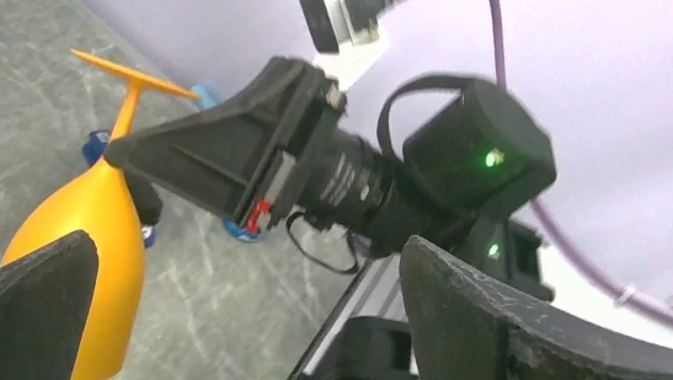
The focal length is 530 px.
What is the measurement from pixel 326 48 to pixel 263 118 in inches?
2.35

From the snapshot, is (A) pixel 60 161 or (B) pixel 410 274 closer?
(B) pixel 410 274

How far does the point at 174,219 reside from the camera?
61.6cm

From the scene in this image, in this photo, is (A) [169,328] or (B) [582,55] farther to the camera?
(B) [582,55]

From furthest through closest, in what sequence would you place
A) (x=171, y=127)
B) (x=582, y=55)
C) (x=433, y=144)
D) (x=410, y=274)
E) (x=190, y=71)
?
(x=190, y=71)
(x=582, y=55)
(x=433, y=144)
(x=171, y=127)
(x=410, y=274)

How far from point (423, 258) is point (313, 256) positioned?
57.1 centimetres

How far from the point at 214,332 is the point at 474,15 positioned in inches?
17.28

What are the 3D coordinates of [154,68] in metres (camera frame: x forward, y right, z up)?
(0.779, -0.278, 0.186)

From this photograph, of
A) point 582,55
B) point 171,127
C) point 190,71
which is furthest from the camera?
point 190,71

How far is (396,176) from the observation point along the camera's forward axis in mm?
339

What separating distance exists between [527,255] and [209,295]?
34.6cm

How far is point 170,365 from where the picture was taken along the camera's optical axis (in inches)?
20.04

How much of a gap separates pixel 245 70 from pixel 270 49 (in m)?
0.056

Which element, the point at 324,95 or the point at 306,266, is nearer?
the point at 324,95

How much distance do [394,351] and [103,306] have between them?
28.4 centimetres

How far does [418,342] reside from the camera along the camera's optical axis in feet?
0.438

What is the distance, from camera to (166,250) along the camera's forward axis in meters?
0.585

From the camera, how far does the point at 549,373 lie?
0.075 m

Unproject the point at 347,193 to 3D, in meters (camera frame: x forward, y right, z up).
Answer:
(0.322, 0.006, -0.002)

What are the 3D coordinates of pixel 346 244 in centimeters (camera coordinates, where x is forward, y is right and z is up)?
(74.6, 1.1, -7.5)

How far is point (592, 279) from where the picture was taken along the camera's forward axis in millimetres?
383

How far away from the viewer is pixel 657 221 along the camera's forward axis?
62.1cm

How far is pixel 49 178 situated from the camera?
56.0 cm
